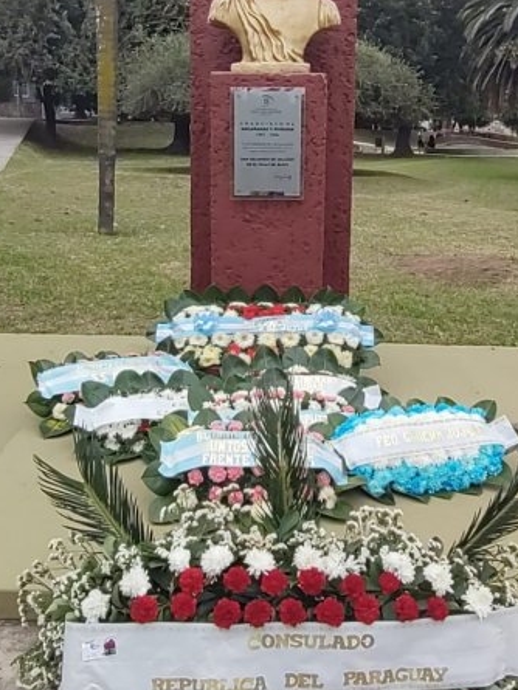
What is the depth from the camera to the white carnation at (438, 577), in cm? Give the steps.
Edge pixels: (438, 563), (438, 596)
True size across the view ≈ 7.2 cm
Size in pixels = 596 − 563 = 33 px
Focal length ≈ 850 px
Depth = focal length × true size ÷ size in pixels = 850 × 7.2 ÷ 33 = 185.5 cm
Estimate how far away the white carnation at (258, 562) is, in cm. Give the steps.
Edge pixels: (245, 564), (272, 554)
True size across the view ≈ 6.3 cm
Size in pixels = √((272 − 245)² + (564 − 554)²) = 29 px
Depth = focal length × true size ÷ size in pixels = 850 × 6.3 ÷ 29 = 184.7 cm
